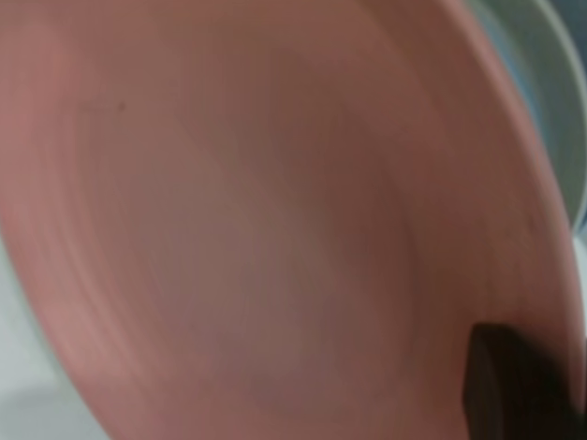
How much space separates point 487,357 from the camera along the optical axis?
0.351 feet

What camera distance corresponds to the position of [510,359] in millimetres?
106

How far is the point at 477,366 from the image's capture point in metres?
0.109

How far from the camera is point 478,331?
118 mm

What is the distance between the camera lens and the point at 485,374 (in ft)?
0.339

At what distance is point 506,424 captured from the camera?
0.087 m

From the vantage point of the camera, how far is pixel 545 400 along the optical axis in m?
0.095

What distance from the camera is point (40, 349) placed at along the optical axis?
0.907 feet

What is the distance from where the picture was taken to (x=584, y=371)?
0.108 metres
